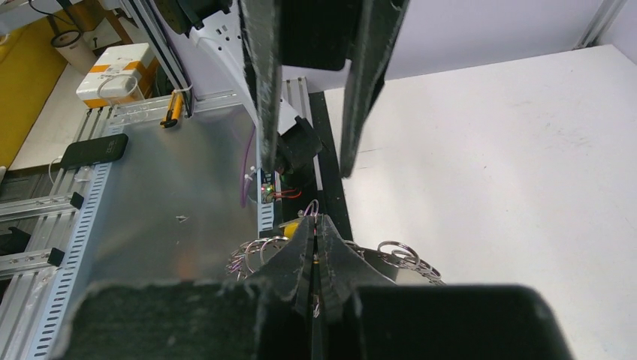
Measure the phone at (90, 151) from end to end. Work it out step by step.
Physical size ~ 15.7 cm
Endpoints: (62, 157), (126, 145)
Apparent size = sqrt((126 - 62)**2 + (157 - 145)**2) = 65 px
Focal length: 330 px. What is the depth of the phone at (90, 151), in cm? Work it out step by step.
Depth = focal length * physical size / apparent size = 330 * 15.7 / 65 = 79.7 cm
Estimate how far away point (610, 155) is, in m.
0.590
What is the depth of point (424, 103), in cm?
71.6
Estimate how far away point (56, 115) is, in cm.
210.5
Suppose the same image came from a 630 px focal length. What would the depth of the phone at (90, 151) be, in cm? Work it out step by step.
Depth = focal length * physical size / apparent size = 630 * 15.7 / 65 = 152.2 cm
